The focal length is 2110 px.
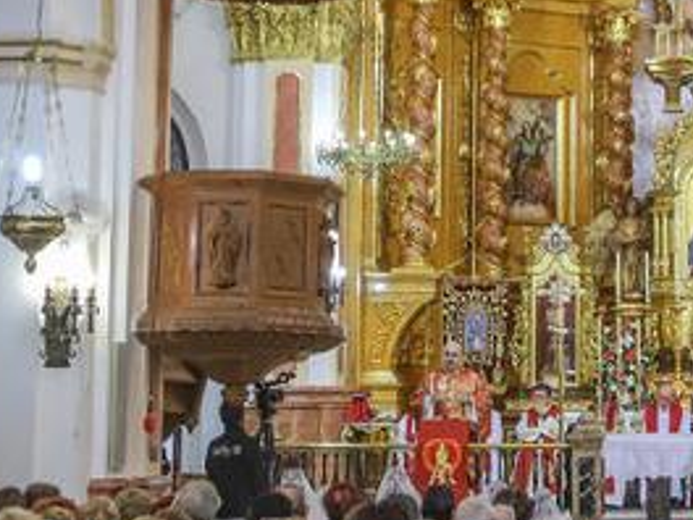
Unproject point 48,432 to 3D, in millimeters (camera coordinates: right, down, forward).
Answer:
(-1716, 992, 12729)

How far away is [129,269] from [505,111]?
32.2ft

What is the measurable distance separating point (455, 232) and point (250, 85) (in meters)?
3.93

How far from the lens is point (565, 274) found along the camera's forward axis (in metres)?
21.8

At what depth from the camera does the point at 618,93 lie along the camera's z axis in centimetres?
2324

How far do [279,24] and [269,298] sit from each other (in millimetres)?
7930

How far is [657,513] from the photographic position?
16.3 m

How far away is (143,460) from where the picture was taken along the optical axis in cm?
1382

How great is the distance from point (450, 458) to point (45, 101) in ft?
17.8

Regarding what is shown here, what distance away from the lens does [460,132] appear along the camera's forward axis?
22626mm

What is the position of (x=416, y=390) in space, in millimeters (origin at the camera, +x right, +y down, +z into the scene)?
(698, 1287, 21166)

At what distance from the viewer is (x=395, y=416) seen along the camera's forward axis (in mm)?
20134

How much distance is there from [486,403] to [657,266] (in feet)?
10.8

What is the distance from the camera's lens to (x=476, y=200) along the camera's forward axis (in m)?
22.6

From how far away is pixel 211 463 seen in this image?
12503 mm

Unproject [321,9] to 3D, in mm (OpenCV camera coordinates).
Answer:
(-229, -2294, 19414)

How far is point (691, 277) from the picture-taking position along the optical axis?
22127 millimetres
